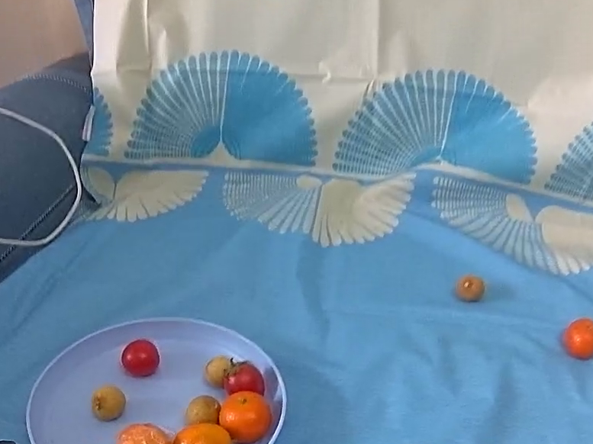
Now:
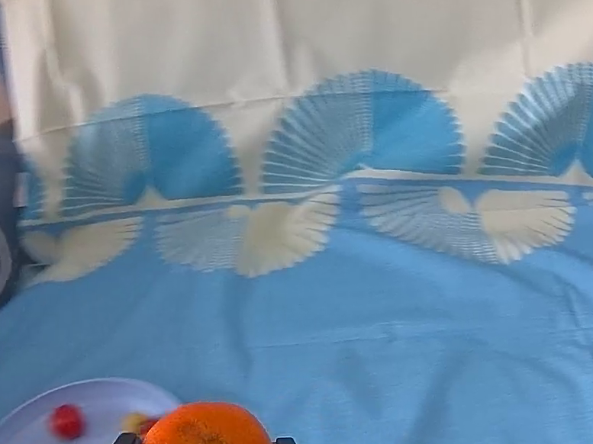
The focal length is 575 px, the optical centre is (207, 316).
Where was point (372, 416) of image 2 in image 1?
[452, 392]
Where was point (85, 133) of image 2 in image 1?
[165, 78]
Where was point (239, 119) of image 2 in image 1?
[324, 93]
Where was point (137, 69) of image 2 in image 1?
[230, 25]
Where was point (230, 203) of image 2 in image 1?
[301, 173]
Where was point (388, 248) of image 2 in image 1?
[458, 241]
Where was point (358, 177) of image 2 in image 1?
[431, 169]
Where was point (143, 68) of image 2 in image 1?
[237, 25]
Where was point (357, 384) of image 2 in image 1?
[436, 361]
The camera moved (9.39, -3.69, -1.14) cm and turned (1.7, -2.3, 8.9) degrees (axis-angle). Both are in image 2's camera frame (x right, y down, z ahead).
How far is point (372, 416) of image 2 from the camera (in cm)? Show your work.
Match in image 1: (452, 392)
Lens distortion: too large to triangulate
Depth ≈ 43.2 cm
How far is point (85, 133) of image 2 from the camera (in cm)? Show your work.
Match in image 1: (165, 78)
Lens distortion: too large to triangulate
Depth ≈ 74.9 cm
